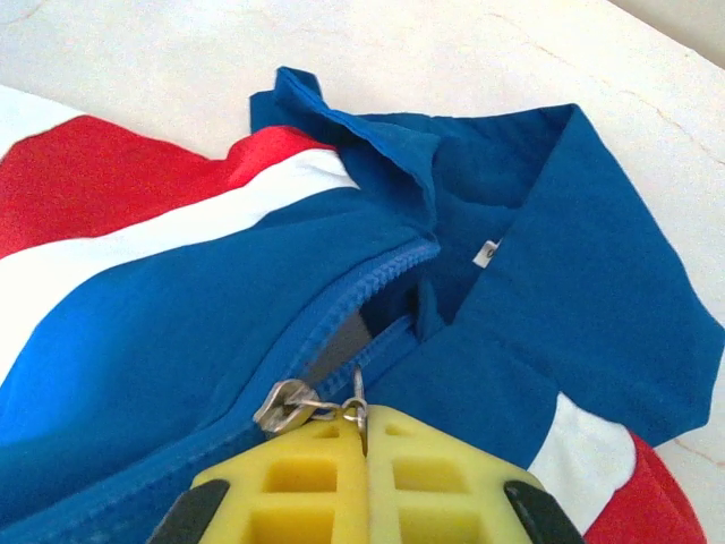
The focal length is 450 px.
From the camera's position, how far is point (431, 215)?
21.3 cm

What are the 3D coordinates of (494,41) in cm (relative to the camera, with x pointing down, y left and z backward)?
(-15.8, -9.2, -30.2)

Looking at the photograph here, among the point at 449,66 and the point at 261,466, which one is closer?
the point at 261,466

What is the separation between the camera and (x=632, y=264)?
216 millimetres

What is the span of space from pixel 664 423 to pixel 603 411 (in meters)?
0.03

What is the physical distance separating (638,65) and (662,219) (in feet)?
0.38

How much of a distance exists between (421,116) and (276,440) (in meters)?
0.24

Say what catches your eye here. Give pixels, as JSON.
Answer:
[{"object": "collar", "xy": [363, 142]}]

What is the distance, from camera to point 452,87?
0.29 meters

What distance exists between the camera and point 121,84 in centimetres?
28.9

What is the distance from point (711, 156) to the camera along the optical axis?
273 millimetres

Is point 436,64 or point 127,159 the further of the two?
point 436,64

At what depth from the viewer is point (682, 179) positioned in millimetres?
267

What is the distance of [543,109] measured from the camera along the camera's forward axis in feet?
0.88

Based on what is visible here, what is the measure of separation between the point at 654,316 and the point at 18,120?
0.36 metres

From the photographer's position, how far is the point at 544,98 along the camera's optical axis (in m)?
0.29

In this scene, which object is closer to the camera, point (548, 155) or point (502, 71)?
point (548, 155)

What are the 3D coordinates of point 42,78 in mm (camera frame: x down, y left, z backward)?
(-127, 208, -289)
